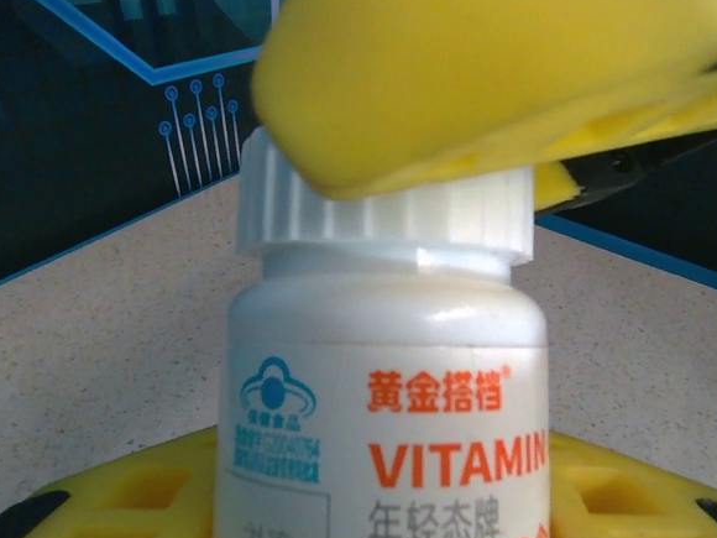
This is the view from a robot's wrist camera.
Which is farther away in this picture, the ribbed cap at (x=383, y=208) or the surface at (x=607, y=335)?
=> The surface at (x=607, y=335).
The surface at (x=177, y=340) nearer to the lens than the white vitamin bottle at (x=390, y=443)? (Y/N)
=> N.
Please tell me the depth of the surface at (x=436, y=422) as seen from the camera. Measure in m.
=> 0.046 meters.
